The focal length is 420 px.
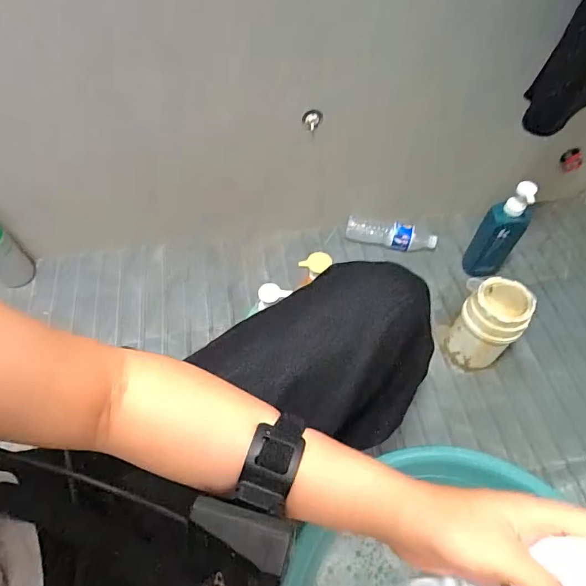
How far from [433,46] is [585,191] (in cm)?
79.3

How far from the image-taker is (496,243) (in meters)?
0.86

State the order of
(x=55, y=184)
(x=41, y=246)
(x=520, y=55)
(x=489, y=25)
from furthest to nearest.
(x=41, y=246)
(x=55, y=184)
(x=520, y=55)
(x=489, y=25)

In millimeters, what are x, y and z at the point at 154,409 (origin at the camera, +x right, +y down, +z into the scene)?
(-94, 79, 284)

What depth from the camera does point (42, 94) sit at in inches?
23.88

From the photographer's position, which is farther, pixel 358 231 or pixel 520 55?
pixel 358 231

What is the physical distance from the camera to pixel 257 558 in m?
0.25

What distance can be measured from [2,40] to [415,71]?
529 millimetres

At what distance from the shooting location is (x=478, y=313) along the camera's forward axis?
2.545 feet

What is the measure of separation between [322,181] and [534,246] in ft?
1.86

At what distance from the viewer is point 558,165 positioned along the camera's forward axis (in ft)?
3.18

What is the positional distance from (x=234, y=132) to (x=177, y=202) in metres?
0.23

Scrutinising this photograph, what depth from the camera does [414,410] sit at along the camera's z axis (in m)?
0.92

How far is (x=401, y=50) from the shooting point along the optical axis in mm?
493

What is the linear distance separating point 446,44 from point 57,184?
2.222ft

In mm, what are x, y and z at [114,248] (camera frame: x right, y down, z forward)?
(-392, -98, 922)

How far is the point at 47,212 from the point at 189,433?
0.72m

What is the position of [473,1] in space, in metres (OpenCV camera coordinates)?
(0.189, -0.305, 0.438)

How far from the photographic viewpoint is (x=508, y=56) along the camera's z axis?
0.57 m

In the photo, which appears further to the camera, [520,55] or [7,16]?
[520,55]

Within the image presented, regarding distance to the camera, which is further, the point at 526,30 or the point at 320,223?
the point at 320,223

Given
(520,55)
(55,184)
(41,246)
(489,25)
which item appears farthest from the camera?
(41,246)

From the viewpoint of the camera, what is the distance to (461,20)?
0.47 meters
